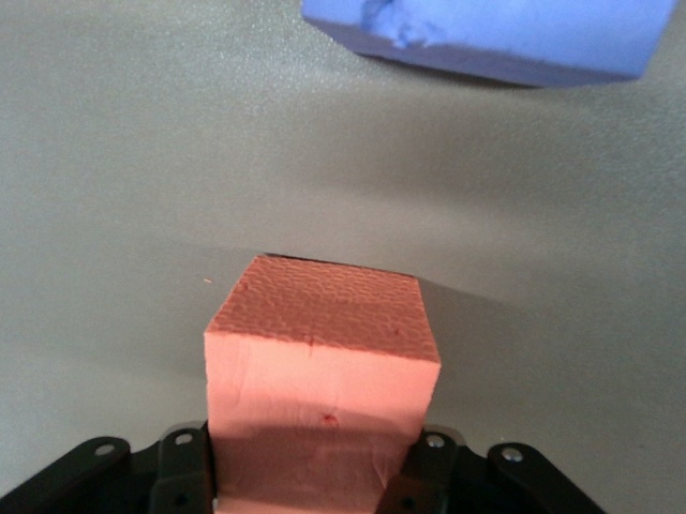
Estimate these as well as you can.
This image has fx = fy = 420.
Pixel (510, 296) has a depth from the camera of 5.8 in.
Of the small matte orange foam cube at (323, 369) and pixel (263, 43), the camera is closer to the small matte orange foam cube at (323, 369).
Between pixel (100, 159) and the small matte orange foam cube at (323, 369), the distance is 4.8 in.
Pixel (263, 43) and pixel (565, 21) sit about 3.7 in from each other.
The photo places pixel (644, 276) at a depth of 5.4 in.
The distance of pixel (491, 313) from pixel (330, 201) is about 2.8 in.
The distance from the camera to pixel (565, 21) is 2.6 in.
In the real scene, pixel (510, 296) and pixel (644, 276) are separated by 1.7 in, point to point.
